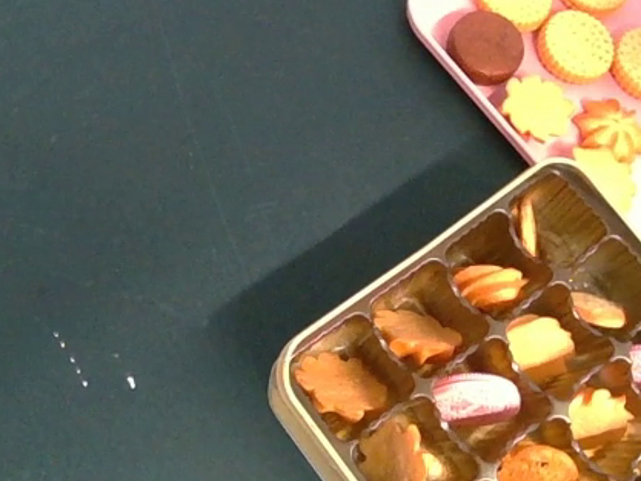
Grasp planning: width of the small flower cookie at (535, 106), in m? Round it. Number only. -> 0.04
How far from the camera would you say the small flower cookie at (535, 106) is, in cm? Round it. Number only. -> 37
